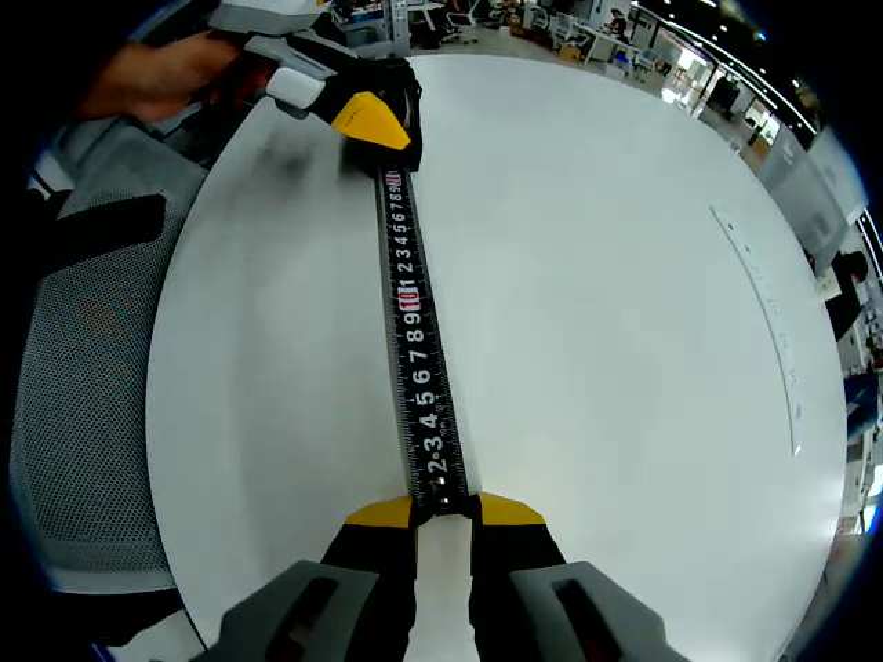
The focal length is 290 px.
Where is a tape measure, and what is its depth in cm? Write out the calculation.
Location: (424, 406)
Opposite edges: (389, 345), (439, 336)
Apparent size = √((439 - 389)² + (345 - 336)²) = 51 px
Real size ≈ 2.2 cm
Depth = focal length × real size / apparent size = 290 × 2.2 / 51 = 12.5 cm
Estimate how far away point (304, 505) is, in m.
0.124
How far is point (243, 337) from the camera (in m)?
0.150
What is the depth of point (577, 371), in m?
0.145
